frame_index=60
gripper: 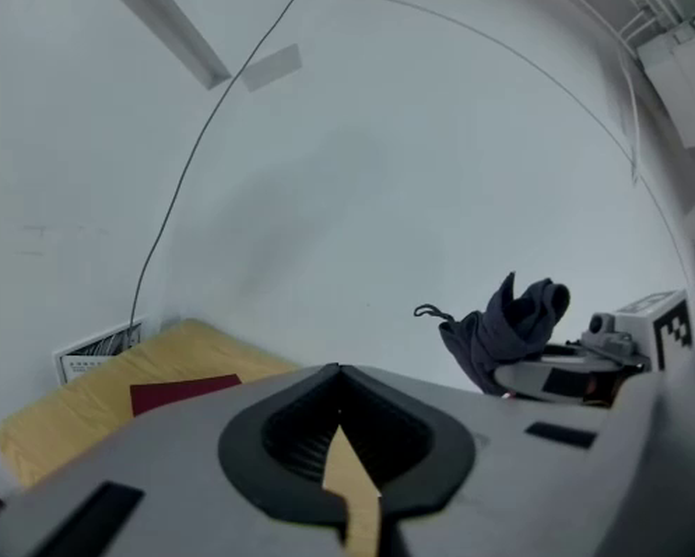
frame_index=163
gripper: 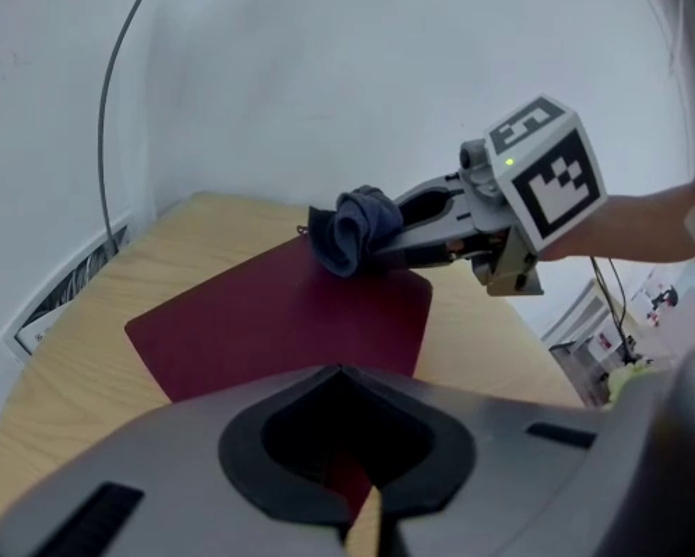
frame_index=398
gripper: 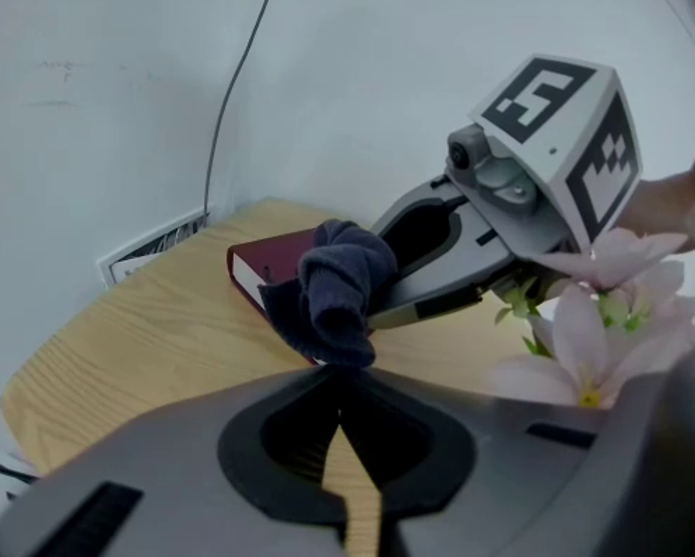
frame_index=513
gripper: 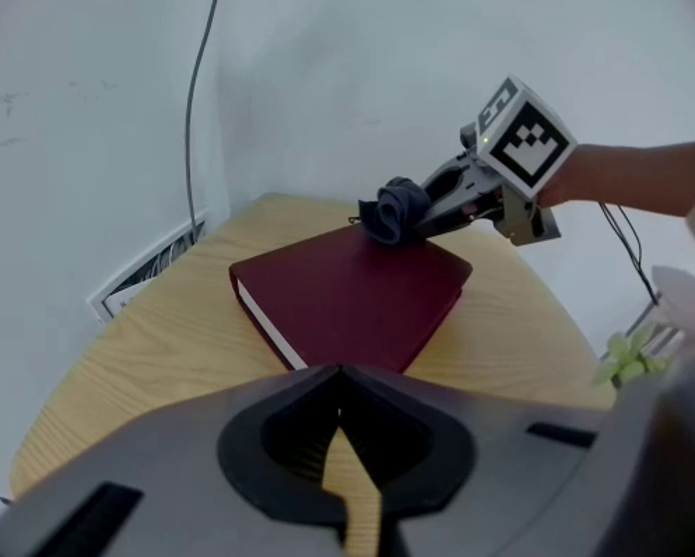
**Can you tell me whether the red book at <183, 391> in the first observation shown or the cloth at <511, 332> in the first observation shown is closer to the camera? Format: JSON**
{"value": "cloth"}

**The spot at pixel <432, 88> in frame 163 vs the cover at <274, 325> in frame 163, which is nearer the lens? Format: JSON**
{"value": "cover at <274, 325> in frame 163"}

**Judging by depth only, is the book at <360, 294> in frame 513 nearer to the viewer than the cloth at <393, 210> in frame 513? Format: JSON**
{"value": true}

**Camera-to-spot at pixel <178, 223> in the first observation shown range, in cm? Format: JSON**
{"value_cm": 52.8}

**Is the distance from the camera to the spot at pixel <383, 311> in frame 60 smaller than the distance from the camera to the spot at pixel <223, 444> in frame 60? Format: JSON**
{"value": false}

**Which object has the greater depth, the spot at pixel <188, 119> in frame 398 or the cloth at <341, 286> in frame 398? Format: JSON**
{"value": "spot at pixel <188, 119> in frame 398"}

